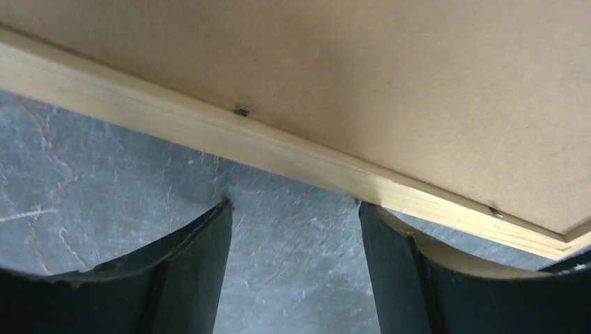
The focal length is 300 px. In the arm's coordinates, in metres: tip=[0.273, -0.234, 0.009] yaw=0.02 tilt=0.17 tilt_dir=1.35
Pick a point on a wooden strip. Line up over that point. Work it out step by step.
Wooden strip: at (46, 74)
Going straight down, the gripper lands at: (296, 202)
Gap right in the picture ≈ -0.078 m
Gap up in the picture ≈ 0.072 m
Picture right, in the arm's axes = (cos(yaw), sin(yaw)) = (cos(0.02), sin(0.02)) = (1.000, 0.020)
Picture up, in the arm's axes = (-sin(yaw), cos(yaw)) = (-0.020, 1.000)
Move = gap right × picture right + gap up × picture up = -0.078 × (1.000, 0.020) + 0.072 × (-0.020, 1.000) = (-0.079, 0.070) m
Goal = tip + move = (0.273, -0.234) + (-0.079, 0.070) = (0.194, -0.164) m
Distance to move = √((-0.079)² + 0.070²) = 0.106 m
Lined up already (within 0.02 m)? 0.106 ≥ 0.02, so no
